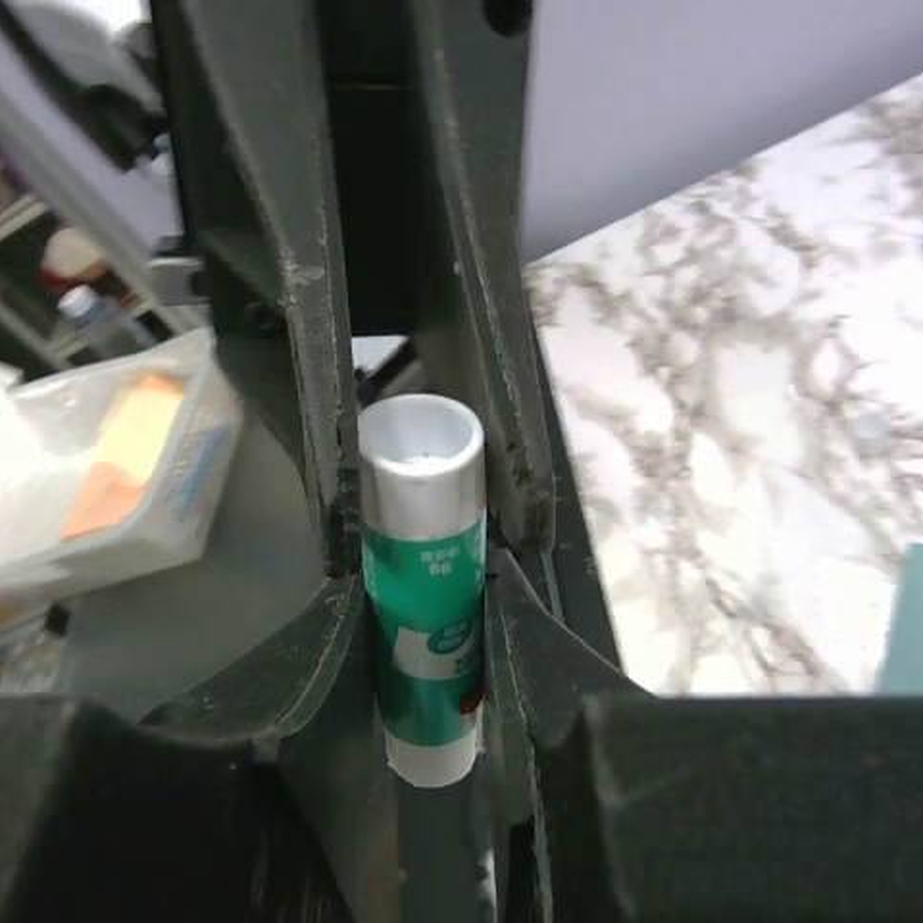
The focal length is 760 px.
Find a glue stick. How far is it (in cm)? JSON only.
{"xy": [418, 483], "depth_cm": 10.0}
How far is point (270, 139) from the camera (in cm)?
10.2
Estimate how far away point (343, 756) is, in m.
0.099
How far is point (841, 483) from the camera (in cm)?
46.9
